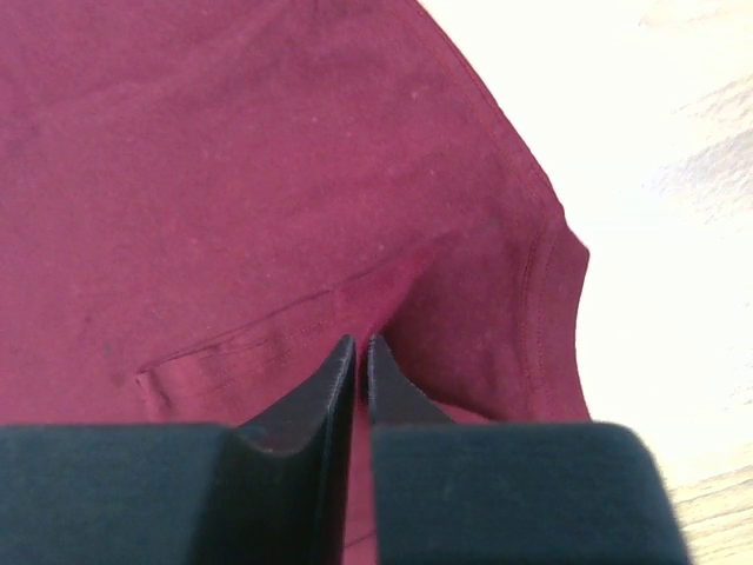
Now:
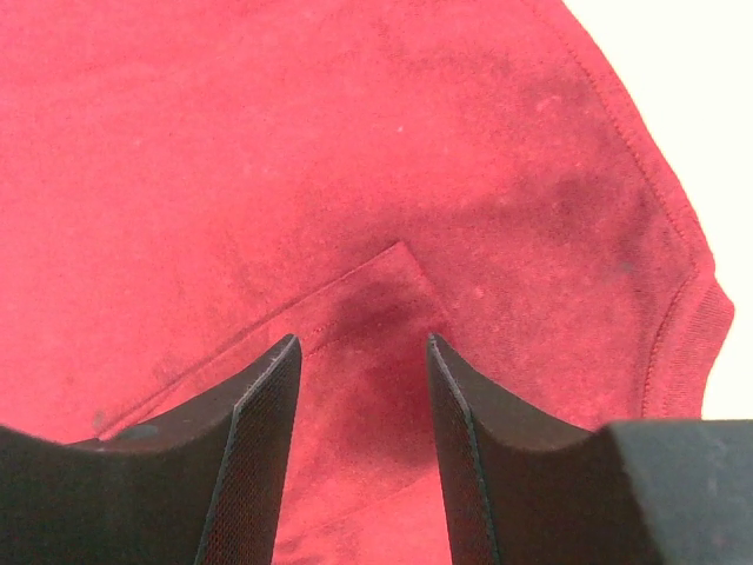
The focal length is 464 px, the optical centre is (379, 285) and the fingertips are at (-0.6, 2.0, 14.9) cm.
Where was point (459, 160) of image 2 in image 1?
[358, 141]
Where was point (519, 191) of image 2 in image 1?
[402, 162]
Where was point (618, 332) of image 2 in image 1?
[495, 277]
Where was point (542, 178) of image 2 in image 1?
[419, 150]
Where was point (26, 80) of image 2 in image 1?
[57, 98]
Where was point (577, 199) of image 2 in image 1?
[447, 167]
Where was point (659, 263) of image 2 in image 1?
[518, 216]
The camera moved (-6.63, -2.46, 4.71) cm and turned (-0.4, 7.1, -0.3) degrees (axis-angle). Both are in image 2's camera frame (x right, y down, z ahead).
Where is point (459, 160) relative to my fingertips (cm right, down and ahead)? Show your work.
In image 1: (358, 141)
Lens distortion: small
Corrected for the turn = (358, 141) rotated by (0.4, -7.1, 0.3) degrees = (300, 135)
Shift in x = 300 - 459 = -159 px
Pixels from centre = 300 - 379 = -79 px
Depth = (focal length × move right - pixels from centre × move ahead) / shift = (464 × (-6.63) - (-79) × 4.71) / (-159) = (-3076.32 - (-372.09)) / (-159) = -2704.23 / (-159) = 17.0 cm
Right of the camera = (x - centre x) × depth / focal length = (459 - 379) × 17.0 / 464 = 2.9 cm
Down from the camera = (y - centre y) × depth / focal length = (160 - 285) × 17.0 / 464 = -4.6 cm
Offset = (right, down, depth) - fingertips = (2.9, -4.6, 17.0) - (-0.6, 2.0, 14.9) = (3.5, -6.6, 2.1) cm
Between the fingers? no
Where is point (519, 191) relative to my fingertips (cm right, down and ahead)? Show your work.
In image 1: (402, 162)
Lens distortion: small
Corrected for the turn = (402, 162) rotated by (0.4, -7.1, 0.3) degrees = (345, 158)
Shift in x = 345 - 519 = -174 px
Pixels from centre = 345 - 379 = -34 px
Depth = (focal length × move right - pixels from centre × move ahead) / shift = (464 × (-6.63) - (-34) × 4.71) / (-174) = (-3076.32 - (-160.14)) / (-174) = -2916.18 / (-174) = 16.8 cm
Right of the camera = (x - centre x) × depth / focal length = (519 - 379) × 16.8 / 464 = 5.1 cm
Down from the camera = (y - centre y) × depth / focal length = (191 - 285) × 16.8 / 464 = -3.4 cm
Offset = (right, down, depth) - fingertips = (5.1, -3.4, 16.8) - (-0.6, 2.0, 14.9) = (5.7, -5.4, 1.9) cm
Between the fingers? no
